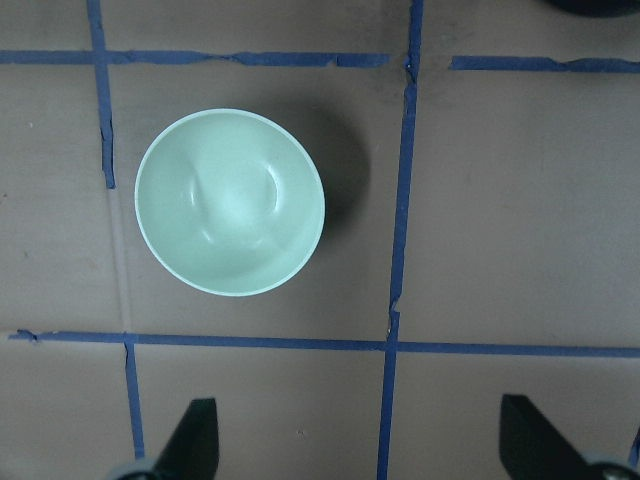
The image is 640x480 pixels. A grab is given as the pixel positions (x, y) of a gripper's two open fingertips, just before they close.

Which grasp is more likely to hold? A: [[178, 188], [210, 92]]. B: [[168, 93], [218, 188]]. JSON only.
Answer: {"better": "B", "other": "slips"}

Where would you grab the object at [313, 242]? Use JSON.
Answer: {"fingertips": [[251, 212], [309, 269]]}

